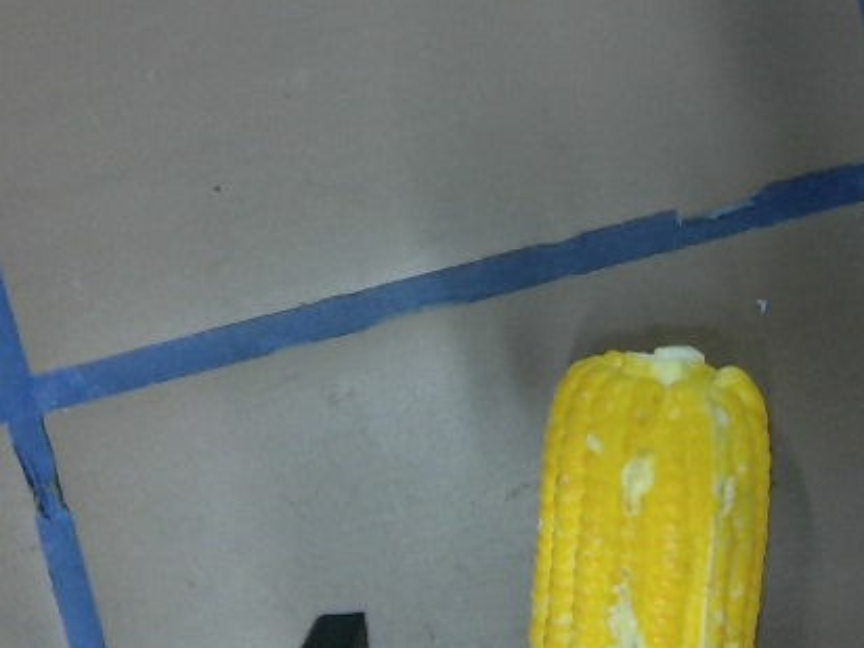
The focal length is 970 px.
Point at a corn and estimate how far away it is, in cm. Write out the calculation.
Pixel: (657, 460)
Edge pixels: (538, 560), (759, 578)
Apparent size = √((759 − 538)² + (578 − 560)²) = 222 px
Real size ≈ 4.8 cm
Distance = focal length × real size / apparent size = 970 × 4.8 / 222 = 21.0 cm
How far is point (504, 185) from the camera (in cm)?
24.5
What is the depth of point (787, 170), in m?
0.241
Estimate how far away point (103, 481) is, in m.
0.253
